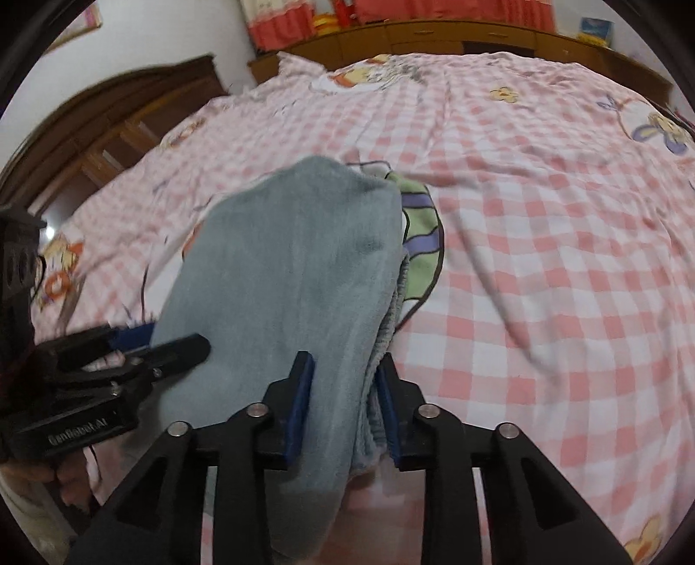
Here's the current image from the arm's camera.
As far as I can tell, the point at column 263, row 347 is 0.124 m from the camera.
The estimated depth of the point at column 516, row 274 from the camera is 0.146 m.
The camera is separated from the point at column 238, row 168 by 0.367 m.
Of the point at column 539, row 191 and the point at column 420, row 454, the one with the larger depth is the point at column 539, row 191.
From the lens, the point at column 279, row 443 is about 0.065 m away.
The point at column 419, row 317 sits 0.150 m from the camera.
